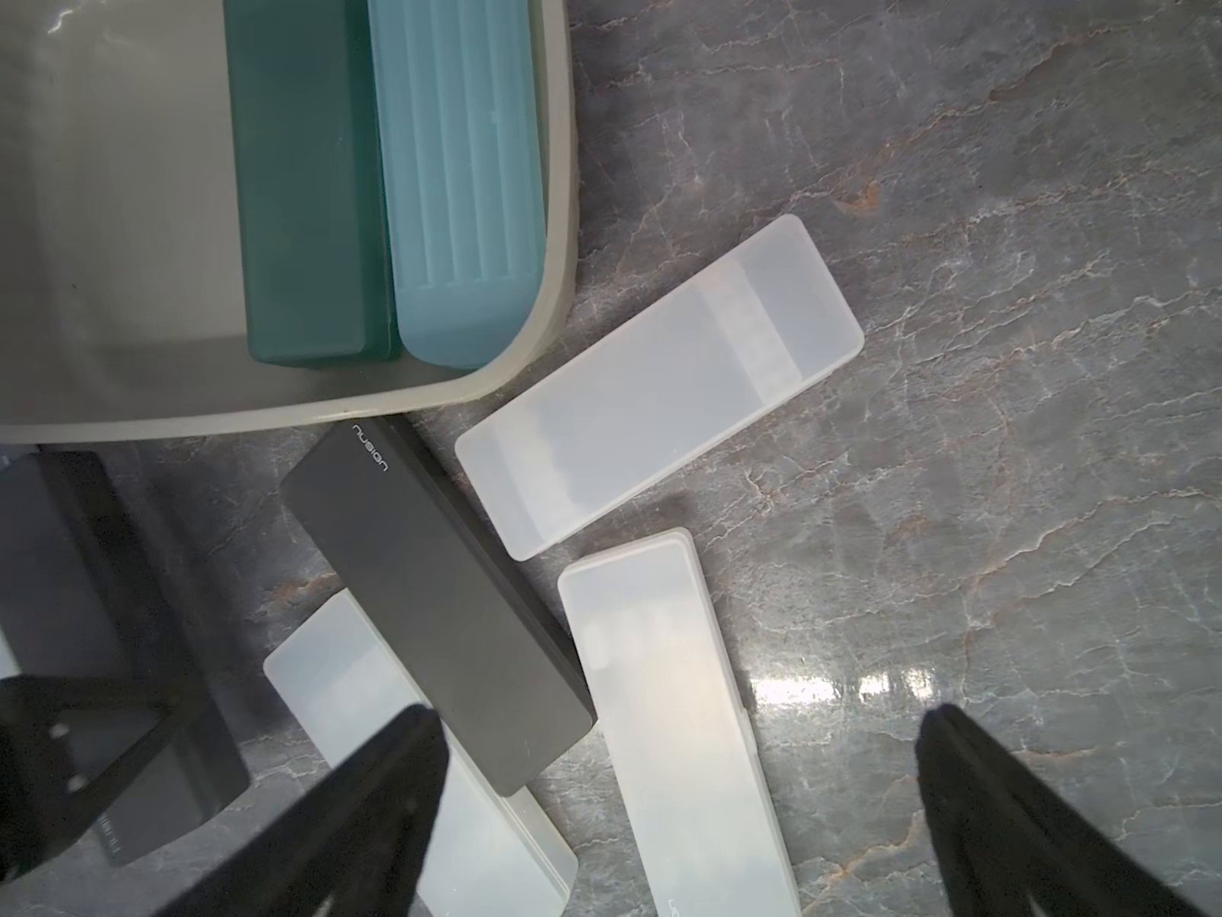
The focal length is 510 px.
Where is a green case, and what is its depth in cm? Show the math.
Location: (302, 81)
Endpoints: (238, 186), (382, 175)
Size in the image = √((382 - 238)² + (186 - 175)²) = 144 px
Actual size ≈ 7.1 cm
Distance from the camera = focal length · actual size / size in the image = 510 · 7.1 / 144 = 25.1 cm
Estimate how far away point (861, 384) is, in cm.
25.1
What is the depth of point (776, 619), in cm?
26.3
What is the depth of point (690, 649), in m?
0.24
